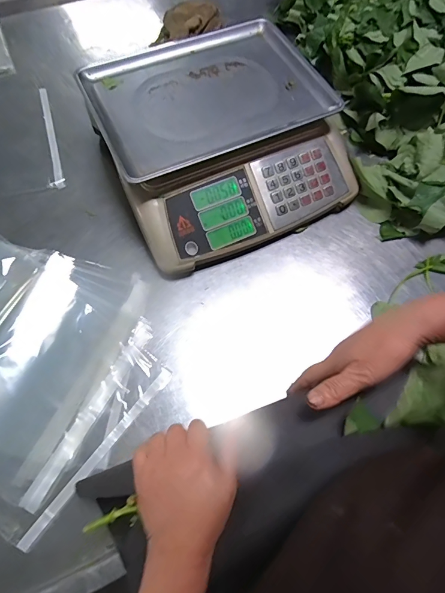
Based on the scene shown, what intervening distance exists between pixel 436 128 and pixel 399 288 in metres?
0.28

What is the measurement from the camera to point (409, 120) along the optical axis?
59.3 centimetres

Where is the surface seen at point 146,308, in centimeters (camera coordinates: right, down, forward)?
(-10.8, 1.7, 51.1)

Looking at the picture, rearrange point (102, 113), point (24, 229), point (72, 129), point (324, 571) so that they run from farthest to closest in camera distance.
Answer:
point (72, 129) > point (24, 229) > point (102, 113) > point (324, 571)

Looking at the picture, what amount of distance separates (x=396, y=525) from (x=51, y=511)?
367mm

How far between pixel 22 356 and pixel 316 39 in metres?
0.76

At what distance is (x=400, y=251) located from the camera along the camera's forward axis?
0.56 meters

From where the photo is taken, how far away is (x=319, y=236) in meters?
0.55

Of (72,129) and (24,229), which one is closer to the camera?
(24,229)

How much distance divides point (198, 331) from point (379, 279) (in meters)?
0.28

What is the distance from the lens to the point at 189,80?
21.78 inches

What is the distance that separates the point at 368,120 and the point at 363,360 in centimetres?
48.9

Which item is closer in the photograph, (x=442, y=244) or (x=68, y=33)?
(x=442, y=244)

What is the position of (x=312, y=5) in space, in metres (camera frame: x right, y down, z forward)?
(0.185, -0.597, 0.740)

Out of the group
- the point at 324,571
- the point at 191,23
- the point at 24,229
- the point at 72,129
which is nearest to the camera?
the point at 324,571

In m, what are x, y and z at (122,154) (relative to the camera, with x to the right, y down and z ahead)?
(-0.132, -0.189, 0.479)

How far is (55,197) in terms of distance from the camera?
1.898 ft

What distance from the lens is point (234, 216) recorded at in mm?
523

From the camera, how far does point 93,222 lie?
22.31 inches

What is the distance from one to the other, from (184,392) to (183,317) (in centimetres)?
10.4

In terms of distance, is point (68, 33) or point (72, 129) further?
point (68, 33)

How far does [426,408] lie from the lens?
30.5 centimetres

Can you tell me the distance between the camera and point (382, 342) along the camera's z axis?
0.31m
